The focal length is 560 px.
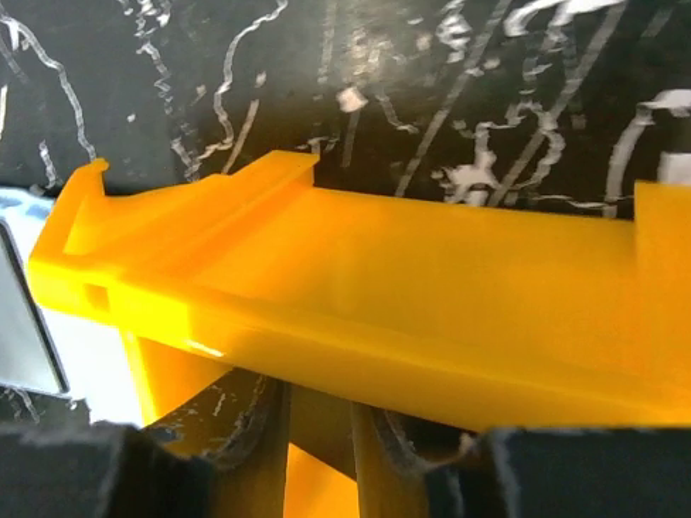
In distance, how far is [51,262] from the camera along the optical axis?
105 millimetres

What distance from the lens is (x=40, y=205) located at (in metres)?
0.201

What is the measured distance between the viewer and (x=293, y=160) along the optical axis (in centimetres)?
15.0

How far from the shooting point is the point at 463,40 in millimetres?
125

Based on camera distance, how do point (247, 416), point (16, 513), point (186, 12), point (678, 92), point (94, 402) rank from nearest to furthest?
point (16, 513) < point (247, 416) < point (678, 92) < point (186, 12) < point (94, 402)

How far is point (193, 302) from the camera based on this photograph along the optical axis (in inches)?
3.67

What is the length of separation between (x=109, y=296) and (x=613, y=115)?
0.361ft

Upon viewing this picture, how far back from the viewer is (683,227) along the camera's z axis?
0.347ft

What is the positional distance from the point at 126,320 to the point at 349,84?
79 mm

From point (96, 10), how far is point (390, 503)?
0.158m

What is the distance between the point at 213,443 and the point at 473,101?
0.320 ft

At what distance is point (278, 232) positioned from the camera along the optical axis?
12.7 centimetres

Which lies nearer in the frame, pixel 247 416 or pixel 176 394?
pixel 247 416

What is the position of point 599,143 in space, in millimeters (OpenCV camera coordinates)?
(56, -26, 124)

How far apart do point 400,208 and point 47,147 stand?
0.134 meters

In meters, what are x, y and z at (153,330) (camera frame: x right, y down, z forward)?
(-0.035, 0.013, 0.099)

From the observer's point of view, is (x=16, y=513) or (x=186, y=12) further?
(x=186, y=12)

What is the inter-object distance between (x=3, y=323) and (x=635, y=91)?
24.9cm

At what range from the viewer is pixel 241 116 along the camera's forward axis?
15.7 cm

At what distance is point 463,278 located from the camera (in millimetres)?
108

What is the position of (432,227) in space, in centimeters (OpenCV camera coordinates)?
(2.0, -0.7, 12.8)

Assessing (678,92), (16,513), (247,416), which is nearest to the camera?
(16,513)

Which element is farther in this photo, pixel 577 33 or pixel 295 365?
pixel 577 33
